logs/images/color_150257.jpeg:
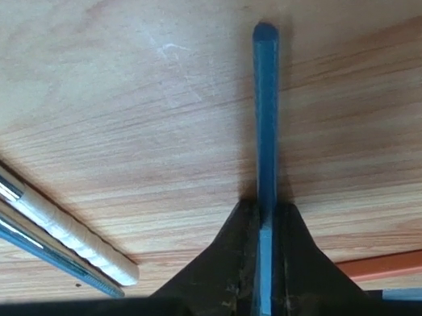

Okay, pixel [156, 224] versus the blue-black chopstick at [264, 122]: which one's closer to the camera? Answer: blue-black chopstick at [264, 122]
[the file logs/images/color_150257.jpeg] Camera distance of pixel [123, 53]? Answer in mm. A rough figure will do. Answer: 93
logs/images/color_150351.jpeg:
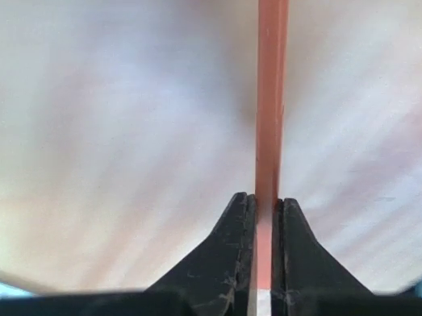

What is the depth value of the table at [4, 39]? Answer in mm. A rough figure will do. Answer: 139
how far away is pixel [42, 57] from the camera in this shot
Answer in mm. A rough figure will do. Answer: 142
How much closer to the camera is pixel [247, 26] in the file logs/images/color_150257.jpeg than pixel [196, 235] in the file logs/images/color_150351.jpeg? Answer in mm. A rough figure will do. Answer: 119
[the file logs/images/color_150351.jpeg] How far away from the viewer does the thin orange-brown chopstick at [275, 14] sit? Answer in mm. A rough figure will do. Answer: 128
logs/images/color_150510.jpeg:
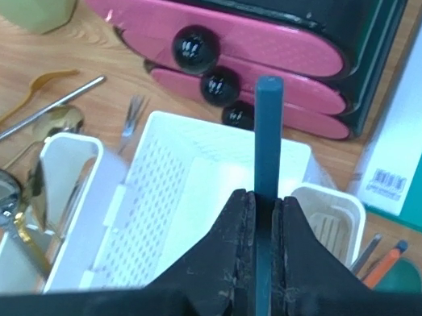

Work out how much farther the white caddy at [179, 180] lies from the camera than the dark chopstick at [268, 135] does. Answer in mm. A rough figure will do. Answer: 332
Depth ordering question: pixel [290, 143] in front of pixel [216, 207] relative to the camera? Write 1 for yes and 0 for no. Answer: 1
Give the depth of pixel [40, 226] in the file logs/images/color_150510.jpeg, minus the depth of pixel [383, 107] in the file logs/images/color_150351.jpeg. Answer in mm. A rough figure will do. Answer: 192
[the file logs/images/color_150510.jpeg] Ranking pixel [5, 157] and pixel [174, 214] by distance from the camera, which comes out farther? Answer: pixel [5, 157]
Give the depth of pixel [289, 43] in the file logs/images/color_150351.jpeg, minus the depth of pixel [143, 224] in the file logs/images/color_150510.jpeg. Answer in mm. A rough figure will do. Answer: -271
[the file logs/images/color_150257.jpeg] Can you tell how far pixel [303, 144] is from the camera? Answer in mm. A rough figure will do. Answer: 115
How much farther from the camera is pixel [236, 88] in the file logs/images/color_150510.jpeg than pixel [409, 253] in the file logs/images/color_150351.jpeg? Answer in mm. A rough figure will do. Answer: 166
